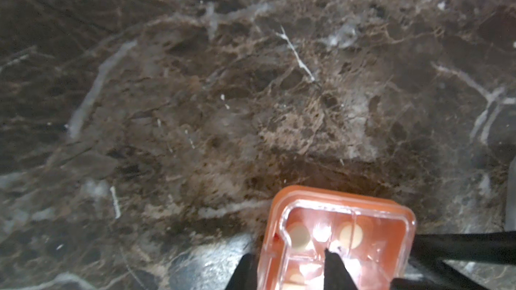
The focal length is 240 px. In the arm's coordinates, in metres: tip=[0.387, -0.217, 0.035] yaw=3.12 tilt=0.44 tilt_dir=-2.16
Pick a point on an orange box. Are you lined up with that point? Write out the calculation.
Orange box: at (363, 227)
Spot straight below the gripper: (286, 260)
Gap right in the image ≈ 0.039 m
Gap up in the image ≈ 0.006 m
Image right, in the arm's axes = (cos(yaw), sin(yaw)) = (cos(3.12), sin(3.12)) = (-1.000, 0.022)
Image up, in the arm's axes = (-sin(yaw), cos(yaw)) = (-0.022, -1.000)
Move = gap right × image right + gap up × image up = 0.039 × (-1.000, 0.022) + 0.006 × (-0.022, -1.000) = (-0.039, -0.005) m
Goal = tip + move = (0.387, -0.217) + (-0.039, -0.005) = (0.348, -0.222) m
Length of the move = √((-0.039)² + (-0.005)²) = 0.039 m
Lined up (within 0.02 m)? 0.039 ≥ 0.02, so no
